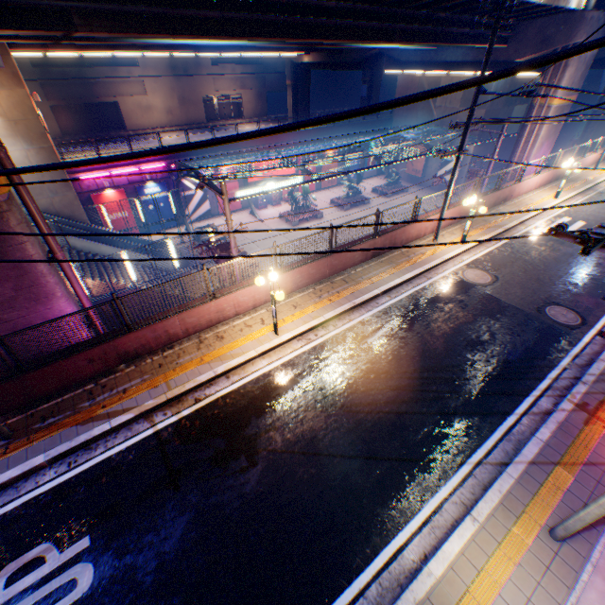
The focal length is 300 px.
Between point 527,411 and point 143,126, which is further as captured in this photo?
point 143,126

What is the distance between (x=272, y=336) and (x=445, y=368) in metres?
5.47

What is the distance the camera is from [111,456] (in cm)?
720

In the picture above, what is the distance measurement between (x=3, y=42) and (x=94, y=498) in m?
17.3

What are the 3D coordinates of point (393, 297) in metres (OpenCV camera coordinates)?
(3.60, -0.21, 11.95)

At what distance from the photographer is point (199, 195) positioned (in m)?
30.5

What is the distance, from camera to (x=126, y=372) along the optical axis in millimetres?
8867

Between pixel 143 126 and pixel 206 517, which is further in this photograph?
pixel 143 126

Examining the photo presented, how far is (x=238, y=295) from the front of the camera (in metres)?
10.3

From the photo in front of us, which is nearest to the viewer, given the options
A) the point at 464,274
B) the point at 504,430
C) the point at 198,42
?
the point at 504,430

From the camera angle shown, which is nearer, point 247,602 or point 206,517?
point 247,602

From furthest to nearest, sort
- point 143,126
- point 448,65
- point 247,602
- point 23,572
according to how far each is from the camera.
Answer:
point 143,126, point 448,65, point 23,572, point 247,602

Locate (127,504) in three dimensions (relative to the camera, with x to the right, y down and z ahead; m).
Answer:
(-3.71, 4.27, 6.41)

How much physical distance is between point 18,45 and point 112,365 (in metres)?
23.8

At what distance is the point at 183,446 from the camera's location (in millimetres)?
7359

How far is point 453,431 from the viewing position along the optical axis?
761 cm

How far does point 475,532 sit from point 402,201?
3555cm

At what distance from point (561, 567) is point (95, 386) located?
36.7 ft

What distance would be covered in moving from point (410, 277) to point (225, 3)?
40.0ft

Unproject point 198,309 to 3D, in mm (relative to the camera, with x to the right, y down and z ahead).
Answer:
(-3332, 226, 9648)

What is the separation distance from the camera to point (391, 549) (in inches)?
227

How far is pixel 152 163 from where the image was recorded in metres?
26.8

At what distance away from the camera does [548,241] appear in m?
15.5
